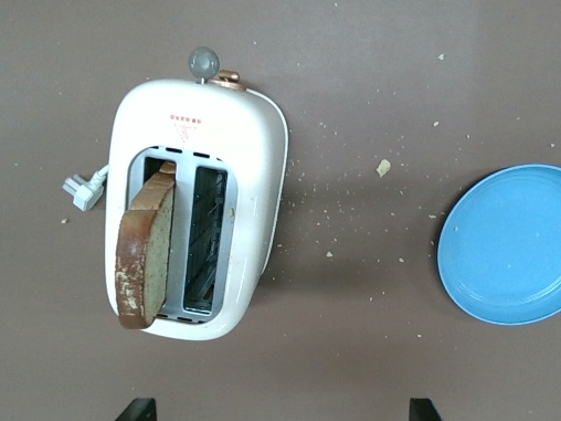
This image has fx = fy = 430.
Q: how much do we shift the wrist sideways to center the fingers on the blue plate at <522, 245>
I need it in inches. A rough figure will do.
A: right by 11
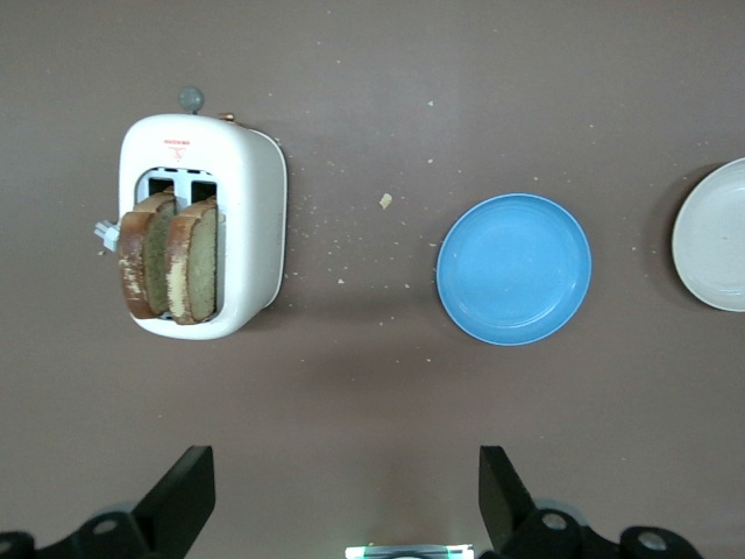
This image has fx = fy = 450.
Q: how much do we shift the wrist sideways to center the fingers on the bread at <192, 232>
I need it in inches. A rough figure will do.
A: left by 6
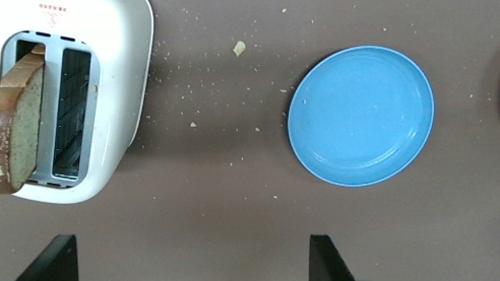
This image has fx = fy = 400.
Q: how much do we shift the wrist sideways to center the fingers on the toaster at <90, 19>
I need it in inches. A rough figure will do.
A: left by 4
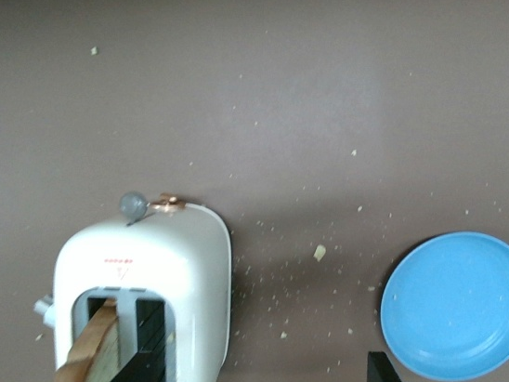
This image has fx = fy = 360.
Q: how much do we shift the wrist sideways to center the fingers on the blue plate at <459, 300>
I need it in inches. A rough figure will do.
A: right by 9
